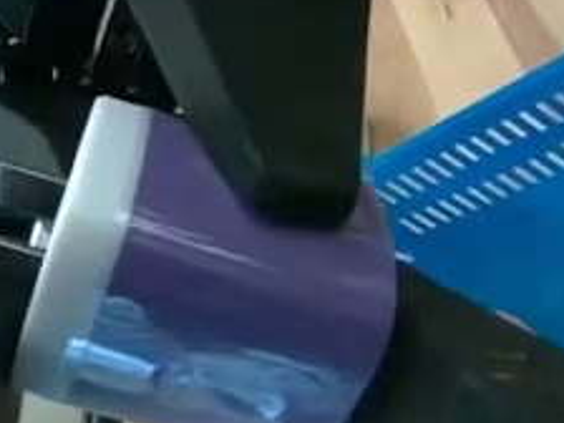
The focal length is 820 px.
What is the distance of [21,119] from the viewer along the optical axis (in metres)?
0.13

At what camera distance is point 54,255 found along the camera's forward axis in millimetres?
78

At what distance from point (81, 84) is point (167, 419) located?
8.6 centimetres

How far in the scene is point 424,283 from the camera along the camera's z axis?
9.5 cm

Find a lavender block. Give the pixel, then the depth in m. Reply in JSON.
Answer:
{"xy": [207, 280], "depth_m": 0.080}

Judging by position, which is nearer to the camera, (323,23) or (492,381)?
(492,381)

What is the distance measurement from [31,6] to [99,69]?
1.8cm

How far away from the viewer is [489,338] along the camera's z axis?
8.1cm

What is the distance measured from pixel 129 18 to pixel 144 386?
0.09 m

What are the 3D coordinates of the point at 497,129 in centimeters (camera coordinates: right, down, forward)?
(7.9, -3.2, 33.2)

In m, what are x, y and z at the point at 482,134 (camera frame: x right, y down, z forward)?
(0.074, -0.030, 0.334)

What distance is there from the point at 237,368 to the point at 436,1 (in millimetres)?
380

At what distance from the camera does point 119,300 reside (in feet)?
0.26

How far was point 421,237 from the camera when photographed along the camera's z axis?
390 millimetres

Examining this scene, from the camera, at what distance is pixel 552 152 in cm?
34.0

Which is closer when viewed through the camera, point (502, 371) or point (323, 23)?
point (502, 371)

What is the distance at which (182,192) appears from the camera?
8.1cm
